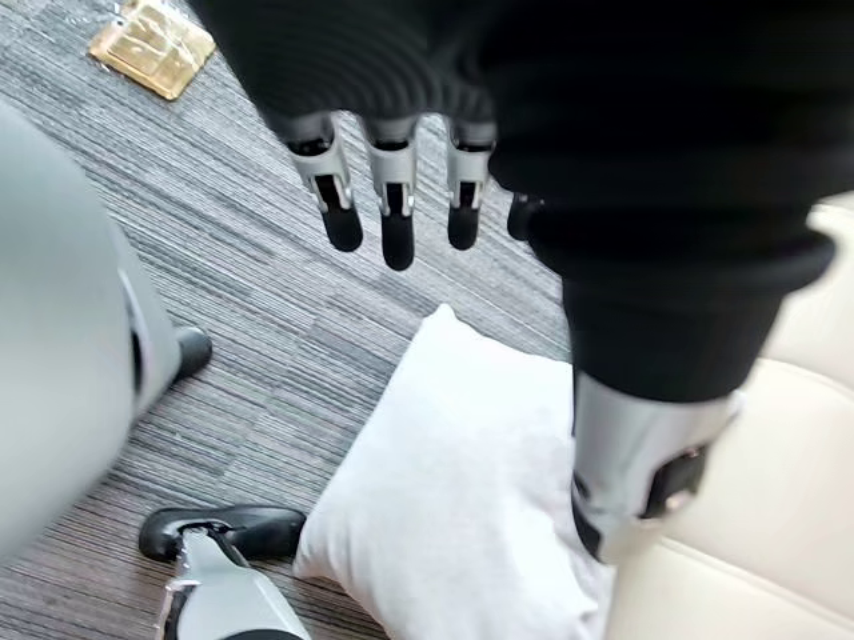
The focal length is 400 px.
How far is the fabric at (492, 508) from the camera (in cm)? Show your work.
Actual size: about 31.0 cm
Opposite edges: (362, 432), (611, 578)
Apparent size = sqrt((611 - 362)^2 + (578 - 432)^2) = 289 px
Depth = focal length * actual size / apparent size = 400 * 31.0 / 289 = 42.9 cm
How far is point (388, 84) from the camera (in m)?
0.069
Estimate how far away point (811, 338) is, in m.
0.391
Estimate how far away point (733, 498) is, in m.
0.362
